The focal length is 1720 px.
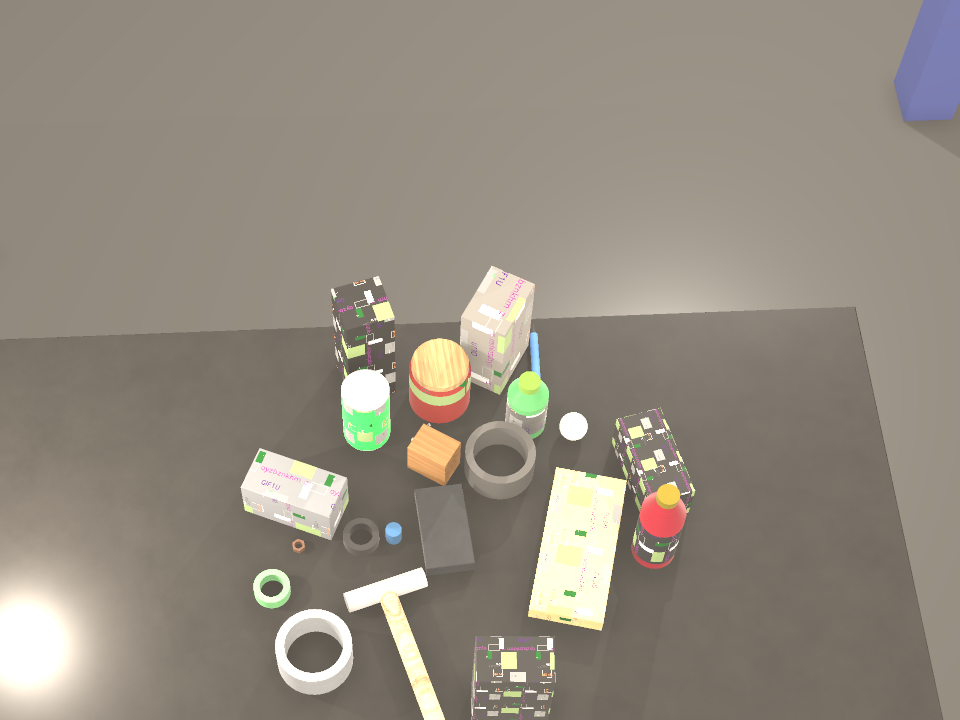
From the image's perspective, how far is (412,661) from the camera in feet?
7.342

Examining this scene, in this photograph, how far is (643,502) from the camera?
2266mm

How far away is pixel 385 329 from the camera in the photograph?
232.2 centimetres

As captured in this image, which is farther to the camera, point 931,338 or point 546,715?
point 931,338

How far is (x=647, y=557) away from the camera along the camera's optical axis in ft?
7.614

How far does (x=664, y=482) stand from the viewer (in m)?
2.334

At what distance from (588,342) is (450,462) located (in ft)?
1.009

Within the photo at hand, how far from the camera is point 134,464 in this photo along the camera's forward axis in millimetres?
2400

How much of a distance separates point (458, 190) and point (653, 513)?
1.698 m

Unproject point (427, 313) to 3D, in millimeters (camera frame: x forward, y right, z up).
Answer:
(3644, -111, 98)

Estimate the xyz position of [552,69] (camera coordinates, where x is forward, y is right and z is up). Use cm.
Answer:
(400.3, 16.8, 67.5)

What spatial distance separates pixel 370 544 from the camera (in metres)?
2.329

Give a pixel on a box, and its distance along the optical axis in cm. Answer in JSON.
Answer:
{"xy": [497, 328], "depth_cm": 234.4}

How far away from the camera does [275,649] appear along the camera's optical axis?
2216mm

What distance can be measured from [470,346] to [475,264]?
1.320 m

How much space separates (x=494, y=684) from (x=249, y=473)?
0.468 meters

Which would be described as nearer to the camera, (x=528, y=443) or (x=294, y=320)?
(x=528, y=443)

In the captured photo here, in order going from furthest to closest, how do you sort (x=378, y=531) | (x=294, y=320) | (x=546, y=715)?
(x=294, y=320), (x=378, y=531), (x=546, y=715)
